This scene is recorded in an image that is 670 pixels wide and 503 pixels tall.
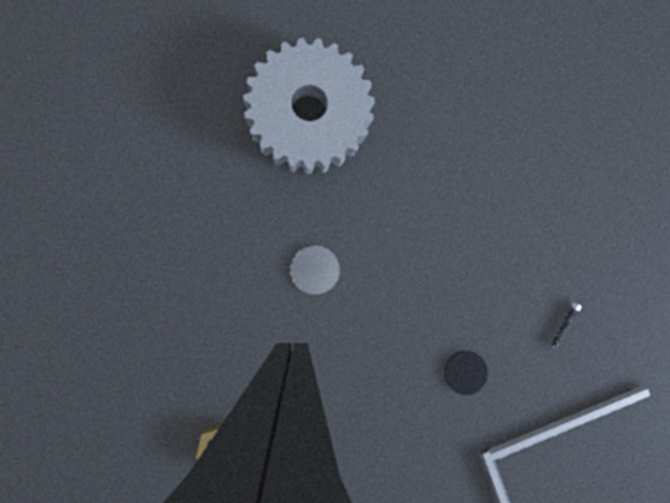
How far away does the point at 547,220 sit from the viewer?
0.273 m

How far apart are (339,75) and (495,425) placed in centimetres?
15.7

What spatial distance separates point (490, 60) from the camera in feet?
0.888

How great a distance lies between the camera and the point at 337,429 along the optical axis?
0.268 m

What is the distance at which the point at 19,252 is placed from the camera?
259 millimetres

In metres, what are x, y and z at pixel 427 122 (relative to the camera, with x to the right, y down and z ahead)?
(0.039, -0.054, 0.269)

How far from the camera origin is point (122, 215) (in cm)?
26.2

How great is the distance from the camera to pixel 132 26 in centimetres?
26.1

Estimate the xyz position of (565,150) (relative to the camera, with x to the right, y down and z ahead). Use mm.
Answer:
(99, -43, 273)

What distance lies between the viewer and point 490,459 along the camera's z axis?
26.7 cm

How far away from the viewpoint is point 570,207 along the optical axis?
27.3 cm
